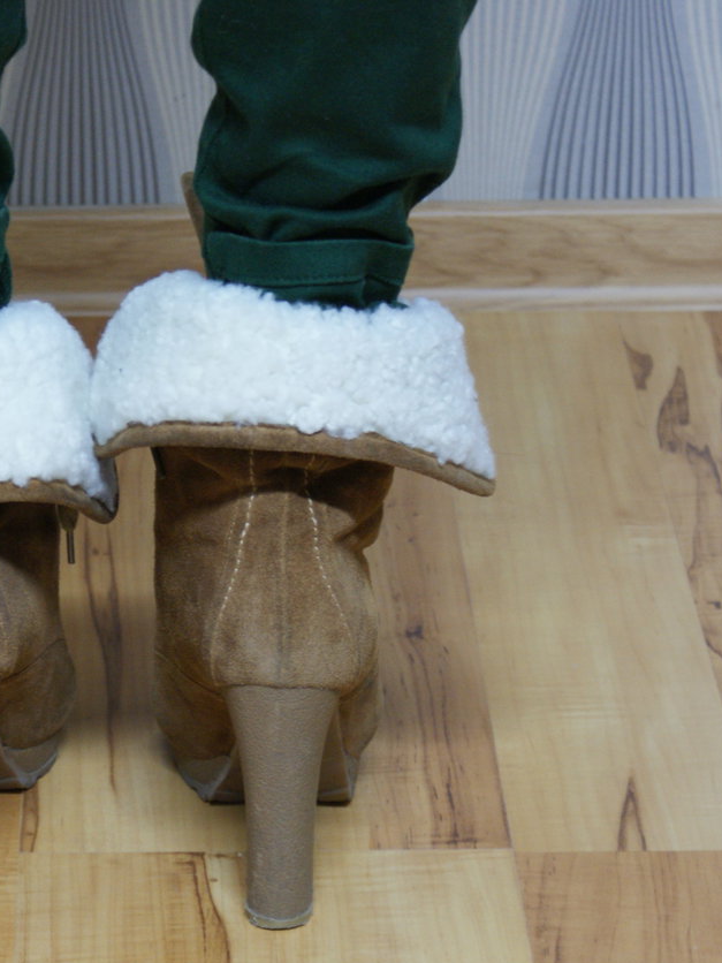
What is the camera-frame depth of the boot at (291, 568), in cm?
165.5
